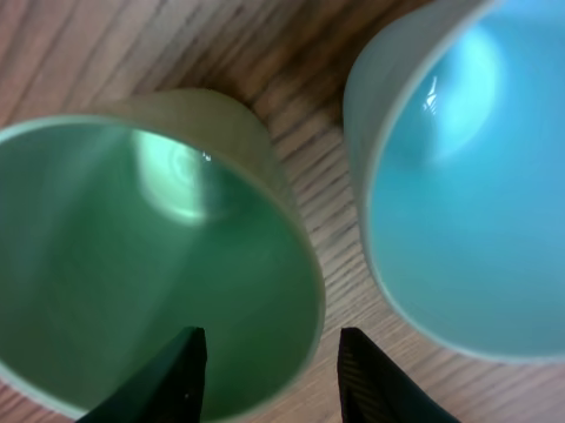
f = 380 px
depth of the green cup located at (115, 235) - 13.3 cm
the light blue cup located at (494, 109) fingertip range - 11.4 cm
side offset the green cup located at (115, 235) - left 5.2 cm
